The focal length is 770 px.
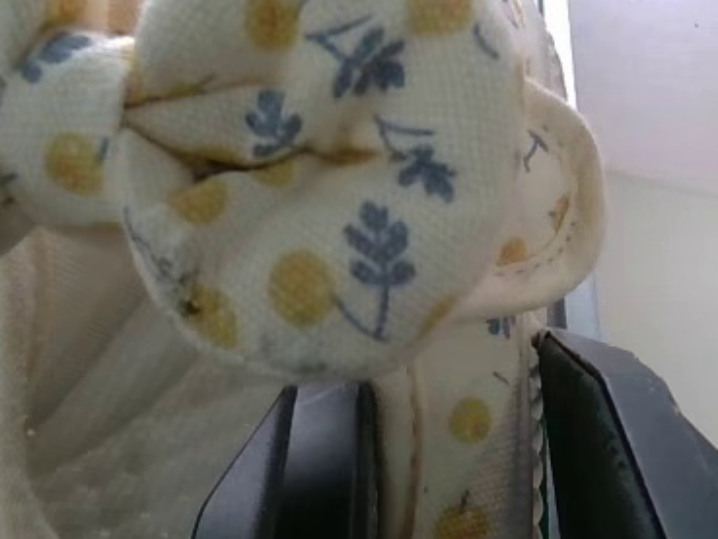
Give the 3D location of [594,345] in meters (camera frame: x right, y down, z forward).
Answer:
(0.027, 0.009, 0.086)

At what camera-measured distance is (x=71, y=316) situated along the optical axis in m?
0.095

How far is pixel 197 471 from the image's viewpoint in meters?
0.094

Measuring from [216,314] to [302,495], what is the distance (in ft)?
0.061

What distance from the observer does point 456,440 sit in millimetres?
83

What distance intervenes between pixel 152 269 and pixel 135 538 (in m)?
0.044

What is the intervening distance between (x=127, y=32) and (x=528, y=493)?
0.205 ft

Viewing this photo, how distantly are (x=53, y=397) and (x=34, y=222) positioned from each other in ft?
0.114

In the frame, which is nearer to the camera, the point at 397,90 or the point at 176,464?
the point at 397,90

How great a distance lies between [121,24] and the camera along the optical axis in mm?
68

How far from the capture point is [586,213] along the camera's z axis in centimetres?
9.0

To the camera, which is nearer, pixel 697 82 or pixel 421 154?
pixel 421 154

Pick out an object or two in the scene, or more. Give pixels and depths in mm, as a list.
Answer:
- cream fabric shoe (323, 139): 60 mm

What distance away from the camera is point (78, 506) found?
0.090m

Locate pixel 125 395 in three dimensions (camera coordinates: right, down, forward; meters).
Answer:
(-0.030, 0.016, 0.098)

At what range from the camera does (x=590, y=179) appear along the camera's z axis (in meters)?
0.091

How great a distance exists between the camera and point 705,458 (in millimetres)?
66

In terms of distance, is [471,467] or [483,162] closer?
[483,162]
